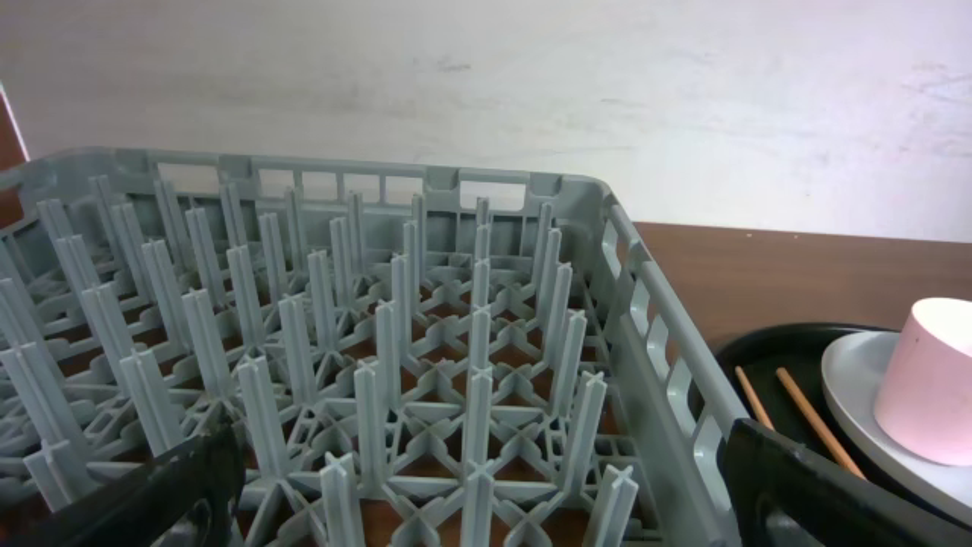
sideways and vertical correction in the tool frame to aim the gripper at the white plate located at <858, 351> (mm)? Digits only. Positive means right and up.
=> +299, -156
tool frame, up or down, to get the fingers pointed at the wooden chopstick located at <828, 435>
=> down
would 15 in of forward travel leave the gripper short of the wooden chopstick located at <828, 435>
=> no
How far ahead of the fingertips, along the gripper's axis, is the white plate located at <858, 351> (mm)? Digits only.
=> 255
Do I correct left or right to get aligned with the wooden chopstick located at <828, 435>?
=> right
